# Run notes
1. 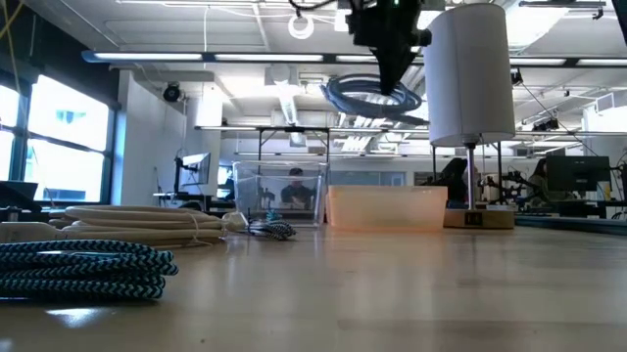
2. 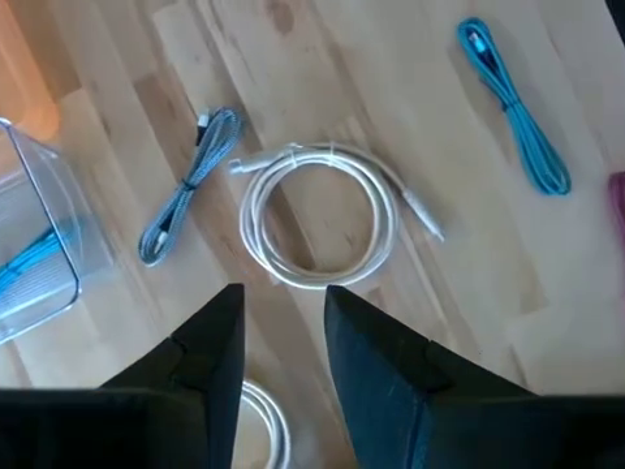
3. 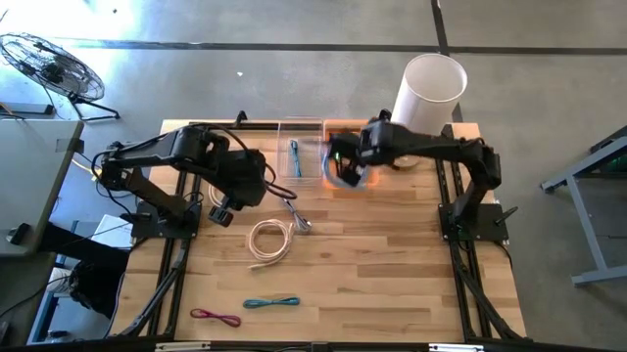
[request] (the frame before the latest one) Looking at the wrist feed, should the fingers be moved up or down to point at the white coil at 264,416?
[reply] Down.
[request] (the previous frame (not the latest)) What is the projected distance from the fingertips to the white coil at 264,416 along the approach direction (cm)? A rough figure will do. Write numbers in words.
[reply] Twenty-two centimetres.
